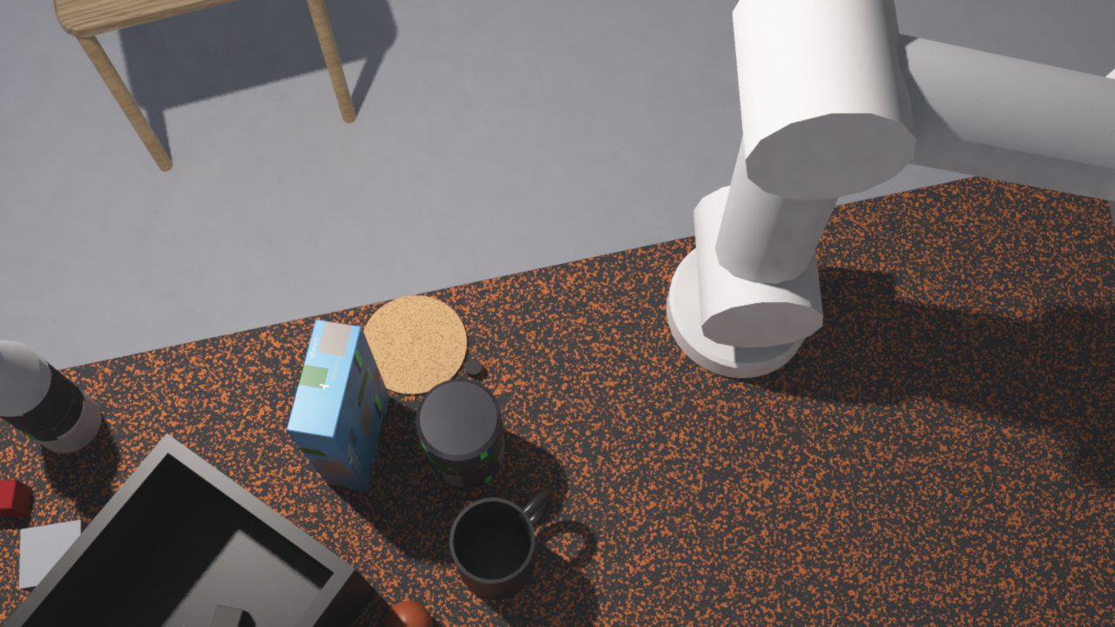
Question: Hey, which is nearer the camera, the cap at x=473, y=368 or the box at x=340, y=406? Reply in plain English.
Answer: For the cap at x=473, y=368 versus the box at x=340, y=406, closer to the camera is the box.

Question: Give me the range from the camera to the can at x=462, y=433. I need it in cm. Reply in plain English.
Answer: The scene depth at the can at x=462, y=433 is 90.9 centimetres.

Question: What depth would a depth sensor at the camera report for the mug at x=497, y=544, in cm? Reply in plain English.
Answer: From the viewpoint of this photo, the mug at x=497, y=544 is 97.8 centimetres away.

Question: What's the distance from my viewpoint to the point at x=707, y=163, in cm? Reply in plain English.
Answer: From the viewpoint of this photo, the point at x=707, y=163 is 218.0 centimetres away.

